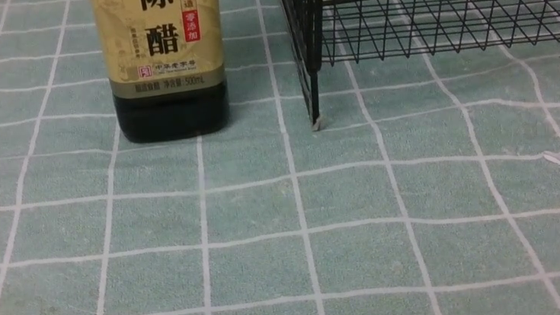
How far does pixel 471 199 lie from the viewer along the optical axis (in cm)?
34.7

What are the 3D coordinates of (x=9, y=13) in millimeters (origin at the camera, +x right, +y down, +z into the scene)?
(-208, -111, 524)

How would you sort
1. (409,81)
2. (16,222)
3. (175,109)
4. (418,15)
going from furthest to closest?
(418,15), (409,81), (175,109), (16,222)

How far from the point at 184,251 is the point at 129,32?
0.376 feet

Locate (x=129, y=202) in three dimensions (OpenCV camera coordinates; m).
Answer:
(-0.078, 0.023, 0.349)

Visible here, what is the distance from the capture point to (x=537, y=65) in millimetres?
440

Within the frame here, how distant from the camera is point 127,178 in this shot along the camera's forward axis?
1.196ft

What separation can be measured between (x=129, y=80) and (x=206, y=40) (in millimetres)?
46

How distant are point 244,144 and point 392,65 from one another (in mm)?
119

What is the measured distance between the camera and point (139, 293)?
0.990 feet

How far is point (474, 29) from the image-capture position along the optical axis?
475 mm

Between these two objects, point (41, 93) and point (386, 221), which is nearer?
point (386, 221)

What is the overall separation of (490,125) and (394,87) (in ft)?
0.203

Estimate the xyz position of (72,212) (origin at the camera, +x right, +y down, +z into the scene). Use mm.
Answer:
(-106, 28, 344)

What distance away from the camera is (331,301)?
0.297 m

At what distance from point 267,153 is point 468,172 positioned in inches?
4.14

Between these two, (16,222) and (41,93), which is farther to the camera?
(41,93)

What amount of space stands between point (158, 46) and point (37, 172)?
0.098 meters

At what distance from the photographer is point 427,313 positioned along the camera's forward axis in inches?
11.49

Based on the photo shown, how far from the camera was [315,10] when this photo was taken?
0.359 metres

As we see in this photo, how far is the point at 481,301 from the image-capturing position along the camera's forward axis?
297 mm

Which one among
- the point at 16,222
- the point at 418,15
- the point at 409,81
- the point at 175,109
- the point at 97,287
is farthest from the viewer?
the point at 418,15
